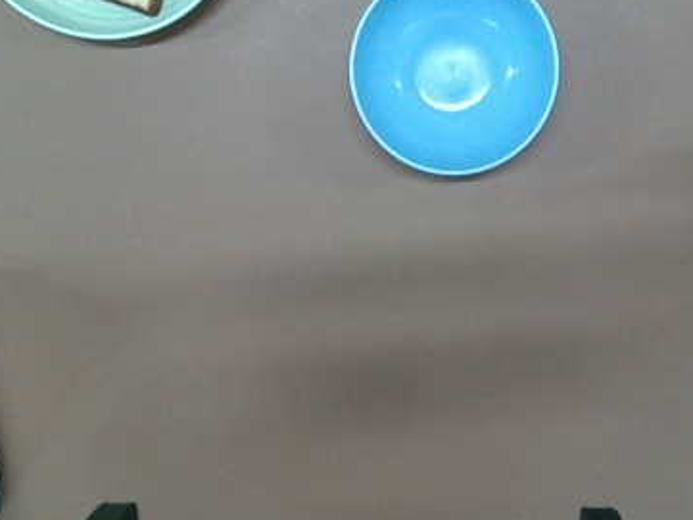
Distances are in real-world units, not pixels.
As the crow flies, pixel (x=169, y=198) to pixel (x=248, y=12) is fourteen centimetres.
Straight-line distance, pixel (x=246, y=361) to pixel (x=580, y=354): twenty-five centimetres.
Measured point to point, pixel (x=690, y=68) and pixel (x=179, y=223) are thirty-eight centimetres apart.
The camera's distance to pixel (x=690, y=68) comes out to fifty centimetres.
